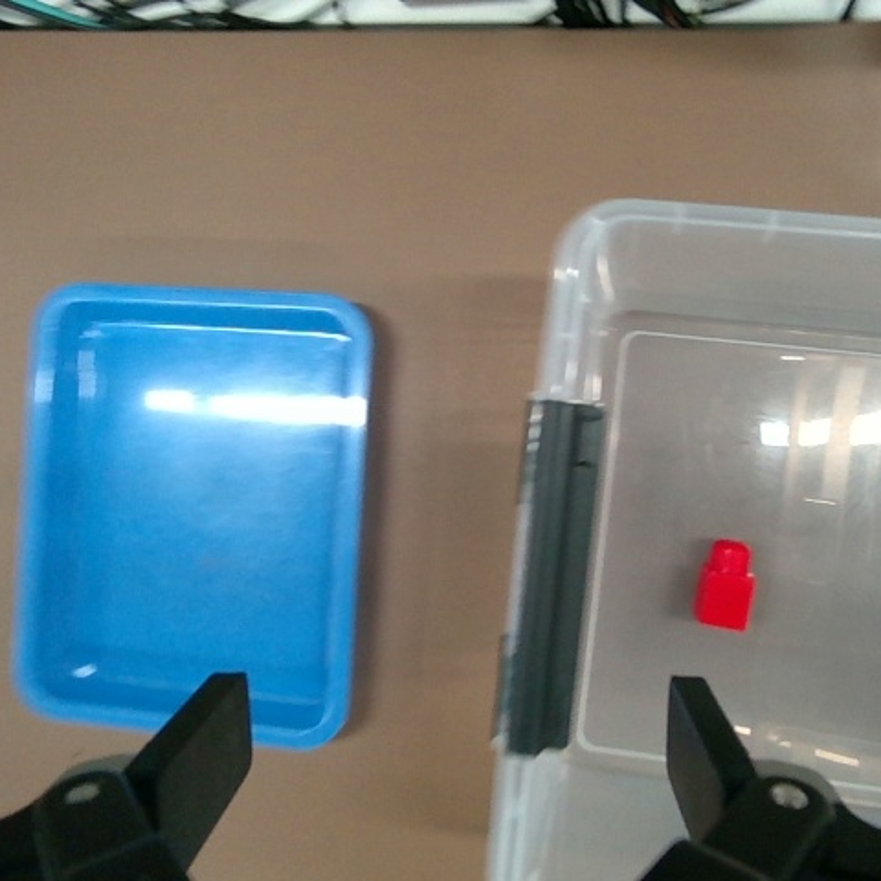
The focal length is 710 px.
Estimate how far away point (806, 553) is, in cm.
49.9
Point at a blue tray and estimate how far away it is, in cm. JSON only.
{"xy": [186, 533], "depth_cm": 54.8}
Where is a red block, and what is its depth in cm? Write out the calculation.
Pixel: (724, 586)
Edge pixels: (717, 626), (735, 542)
Span in pixels = √((735 − 717)² + (626 − 542)²) = 86 px
True span ≈ 5.7 cm
Depth = focal length × true span ÷ span in pixels = 710 × 5.7 ÷ 86 = 47.1 cm
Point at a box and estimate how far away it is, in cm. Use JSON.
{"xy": [791, 239], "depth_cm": 34.6}
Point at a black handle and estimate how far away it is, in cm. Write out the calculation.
Pixel: (553, 569)
Edge pixels: (531, 754), (569, 402)
Span in pixels = √((569 − 531)² + (754 − 402)²) = 354 px
True span ≈ 17.5 cm
Depth = focal length × true span ÷ span in pixels = 710 × 17.5 ÷ 354 = 35.1 cm
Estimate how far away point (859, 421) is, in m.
0.492
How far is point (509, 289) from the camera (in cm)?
51.9
